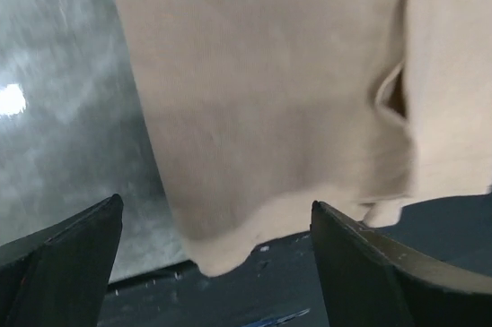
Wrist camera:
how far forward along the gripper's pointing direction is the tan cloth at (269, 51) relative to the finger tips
Around 5.5 cm forward.
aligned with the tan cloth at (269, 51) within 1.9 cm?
No
